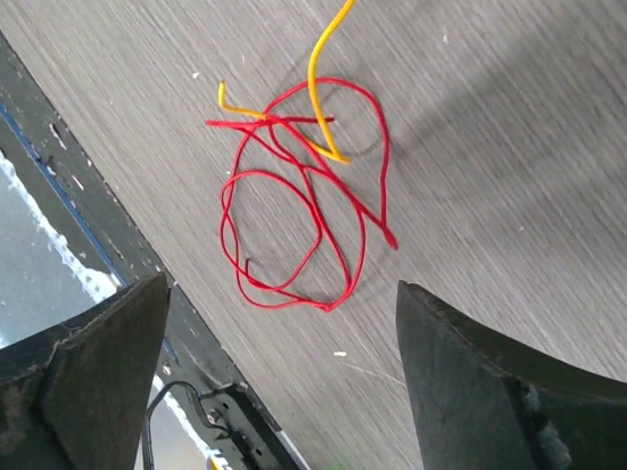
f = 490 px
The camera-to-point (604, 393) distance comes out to 0.067 m.
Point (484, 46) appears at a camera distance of 0.157 m.
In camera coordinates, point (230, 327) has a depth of 0.313 m.
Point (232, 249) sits 0.277 m from the camera.
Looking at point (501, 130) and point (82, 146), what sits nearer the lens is point (501, 130).
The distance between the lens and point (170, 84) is 0.247 m.
